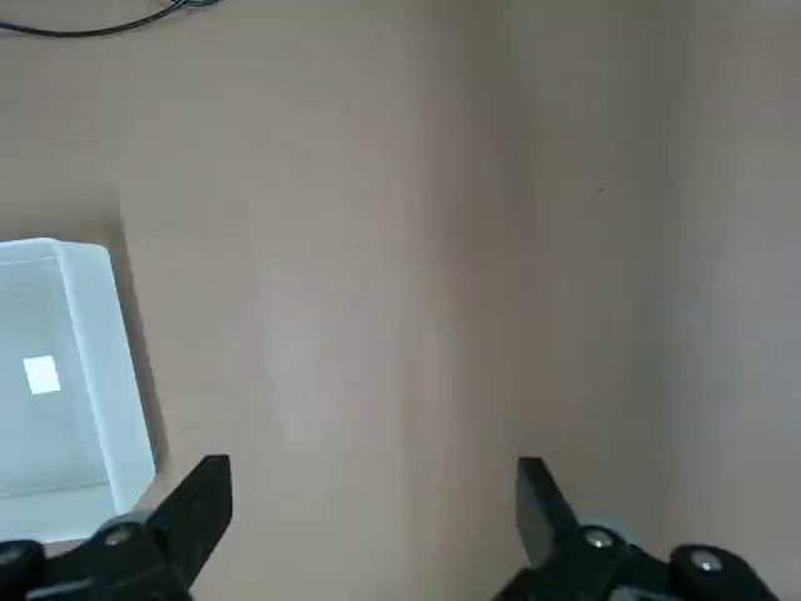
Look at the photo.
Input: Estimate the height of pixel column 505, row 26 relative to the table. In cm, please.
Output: around 0 cm
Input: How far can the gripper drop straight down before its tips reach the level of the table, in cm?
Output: around 44 cm
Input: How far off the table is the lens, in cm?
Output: around 59 cm
